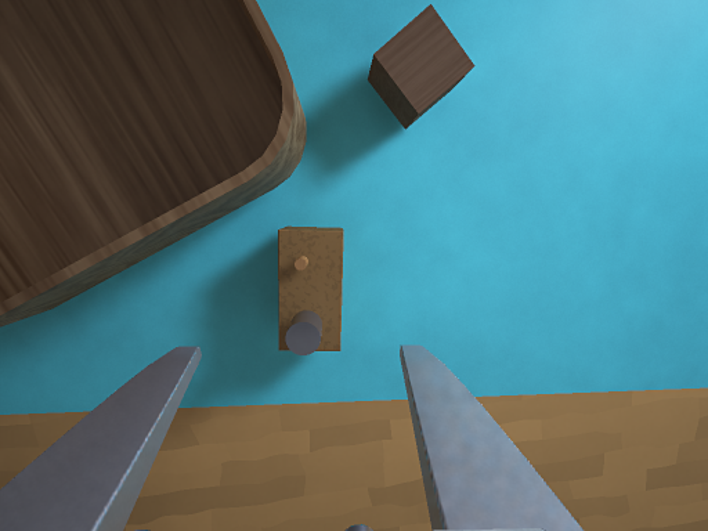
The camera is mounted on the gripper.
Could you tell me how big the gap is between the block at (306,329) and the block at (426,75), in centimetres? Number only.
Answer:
6.5
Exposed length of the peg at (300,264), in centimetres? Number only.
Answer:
1.0
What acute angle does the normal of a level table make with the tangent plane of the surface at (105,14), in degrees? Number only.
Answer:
90
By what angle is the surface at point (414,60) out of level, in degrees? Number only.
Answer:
0
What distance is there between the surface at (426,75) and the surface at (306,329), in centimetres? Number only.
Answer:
13.0
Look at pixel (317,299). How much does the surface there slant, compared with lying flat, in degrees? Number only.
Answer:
0
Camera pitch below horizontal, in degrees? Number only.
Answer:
81
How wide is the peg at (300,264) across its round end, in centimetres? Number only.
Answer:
0.6
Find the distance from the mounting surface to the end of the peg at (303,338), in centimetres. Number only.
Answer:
1.9
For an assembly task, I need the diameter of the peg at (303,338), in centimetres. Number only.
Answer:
1.6
